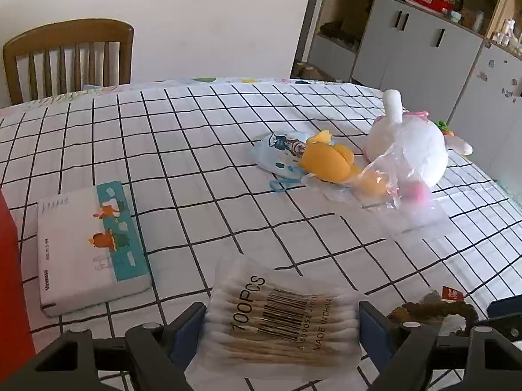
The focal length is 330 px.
Looking at the picture, what's the actual width of the thin translucent plastic bag located at (270,324)? Measure in millimetres.
=> 69 mm
How far off is the thin translucent plastic bag located at (270,324) from whoever took this picture? Measure in millimetres.
=> 141 mm
